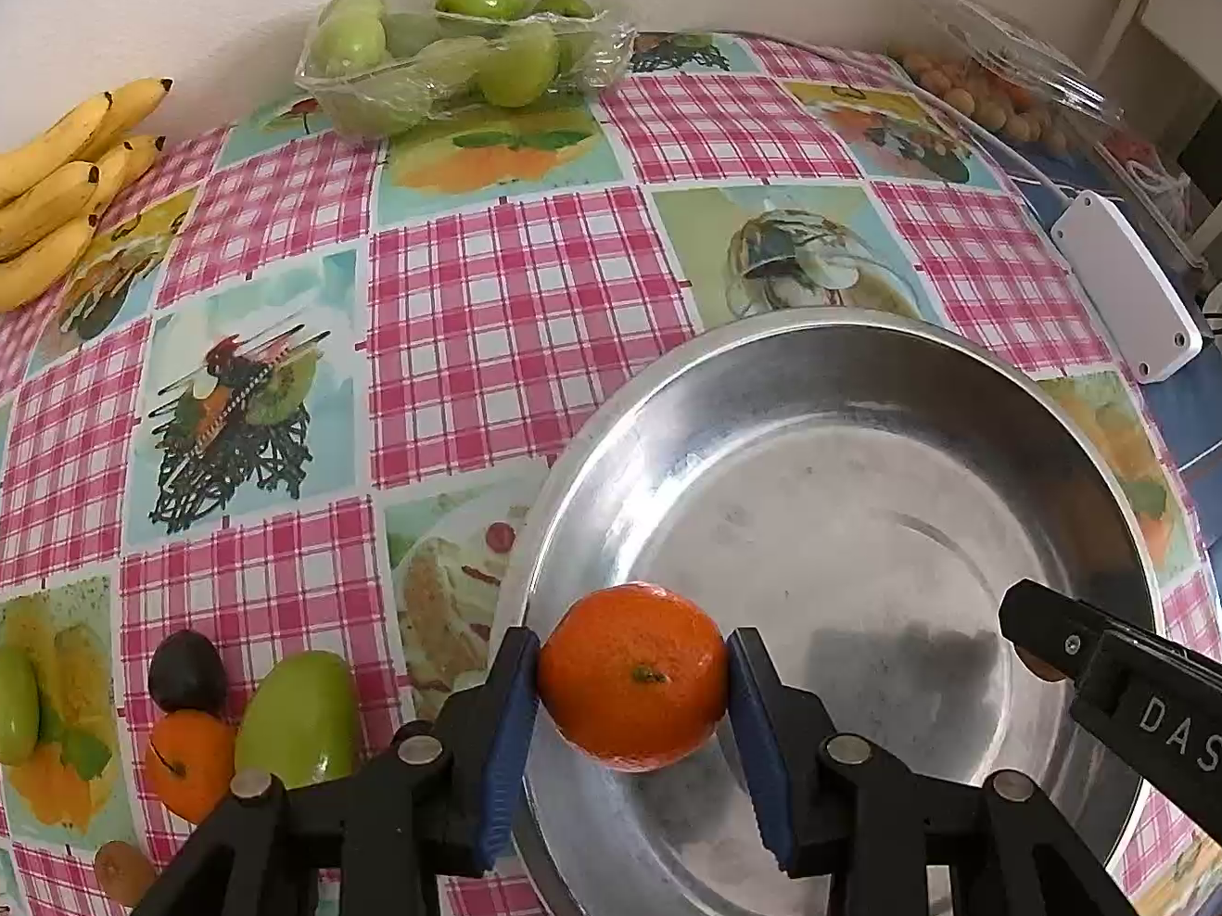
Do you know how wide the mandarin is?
0.037 m

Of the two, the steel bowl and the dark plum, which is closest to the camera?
the dark plum

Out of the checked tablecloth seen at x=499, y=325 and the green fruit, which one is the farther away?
the checked tablecloth

